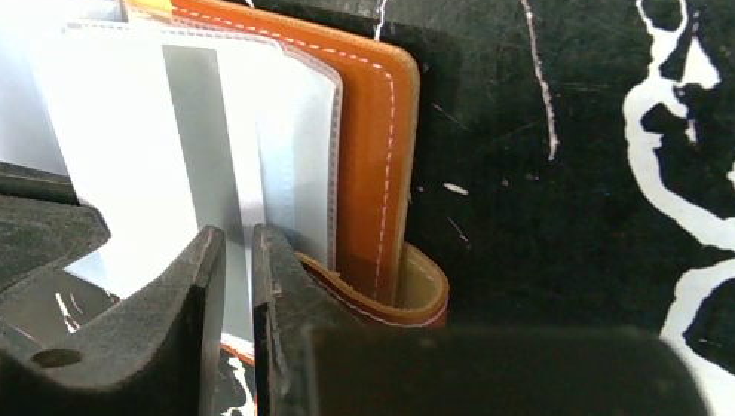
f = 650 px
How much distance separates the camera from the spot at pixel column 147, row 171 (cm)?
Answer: About 14.8cm.
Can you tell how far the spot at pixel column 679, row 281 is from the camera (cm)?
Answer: About 10.9cm.
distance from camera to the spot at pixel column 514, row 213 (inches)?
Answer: About 4.6in.
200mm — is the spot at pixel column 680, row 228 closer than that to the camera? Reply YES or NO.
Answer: YES.
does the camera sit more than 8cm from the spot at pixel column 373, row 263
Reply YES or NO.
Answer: YES.
